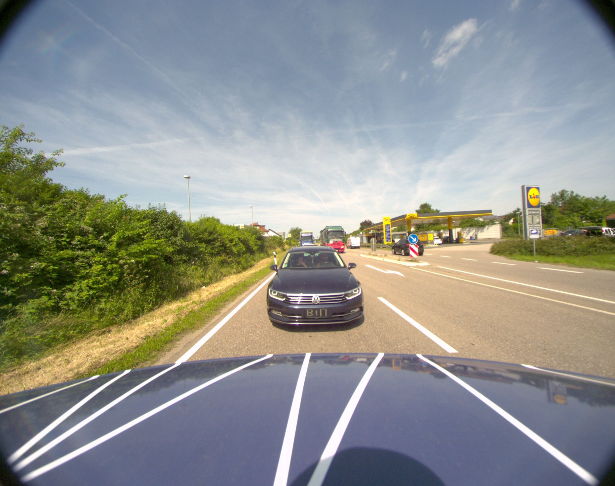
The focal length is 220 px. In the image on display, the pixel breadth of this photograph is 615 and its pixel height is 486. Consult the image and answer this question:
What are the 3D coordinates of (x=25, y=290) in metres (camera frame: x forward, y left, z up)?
(4.85, 6.38, -1.01)

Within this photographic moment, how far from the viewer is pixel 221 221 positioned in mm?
21084

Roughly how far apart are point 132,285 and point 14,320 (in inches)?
102

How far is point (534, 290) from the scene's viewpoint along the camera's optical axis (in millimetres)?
6632

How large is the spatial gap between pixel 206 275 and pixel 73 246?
5441mm

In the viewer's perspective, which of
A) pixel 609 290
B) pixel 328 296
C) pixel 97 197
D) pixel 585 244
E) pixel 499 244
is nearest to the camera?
pixel 328 296

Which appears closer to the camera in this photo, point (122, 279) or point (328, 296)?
point (328, 296)

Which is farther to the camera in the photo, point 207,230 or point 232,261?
point 232,261

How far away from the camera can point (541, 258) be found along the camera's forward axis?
14136 mm

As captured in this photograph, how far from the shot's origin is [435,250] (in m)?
29.1

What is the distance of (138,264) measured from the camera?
22.4 feet

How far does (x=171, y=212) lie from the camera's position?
11.0 m

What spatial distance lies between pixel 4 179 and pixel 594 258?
2537 cm

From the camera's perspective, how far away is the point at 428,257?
62.4 ft

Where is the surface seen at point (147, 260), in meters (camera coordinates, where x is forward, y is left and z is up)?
(7.15, 5.33, -0.49)

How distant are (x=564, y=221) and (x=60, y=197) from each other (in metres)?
86.2

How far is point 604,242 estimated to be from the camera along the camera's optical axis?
1240 centimetres

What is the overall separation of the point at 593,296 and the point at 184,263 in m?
14.8

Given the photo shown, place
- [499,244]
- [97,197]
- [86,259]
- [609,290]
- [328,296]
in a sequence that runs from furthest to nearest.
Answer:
[499,244], [97,197], [609,290], [86,259], [328,296]

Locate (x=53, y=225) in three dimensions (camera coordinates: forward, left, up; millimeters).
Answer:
(6115, 7224, 567)

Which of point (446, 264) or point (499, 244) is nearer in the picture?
point (446, 264)

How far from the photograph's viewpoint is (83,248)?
20.8 feet

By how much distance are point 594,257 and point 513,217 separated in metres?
60.8
